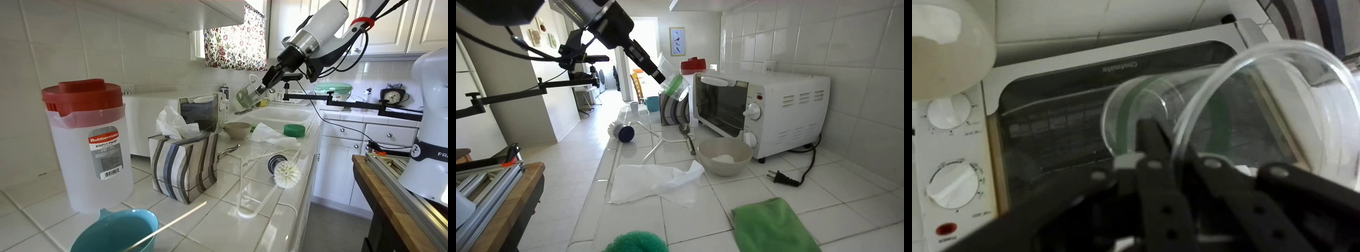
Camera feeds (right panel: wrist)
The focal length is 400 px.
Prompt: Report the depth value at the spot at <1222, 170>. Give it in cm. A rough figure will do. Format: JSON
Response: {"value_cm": 13}

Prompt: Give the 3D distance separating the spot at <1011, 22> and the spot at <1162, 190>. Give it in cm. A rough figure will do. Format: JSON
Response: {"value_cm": 32}

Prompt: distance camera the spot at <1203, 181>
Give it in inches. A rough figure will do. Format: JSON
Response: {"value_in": 5}

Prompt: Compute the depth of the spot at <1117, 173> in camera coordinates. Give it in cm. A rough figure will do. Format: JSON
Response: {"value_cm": 13}

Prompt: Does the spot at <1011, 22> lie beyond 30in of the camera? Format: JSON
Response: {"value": false}

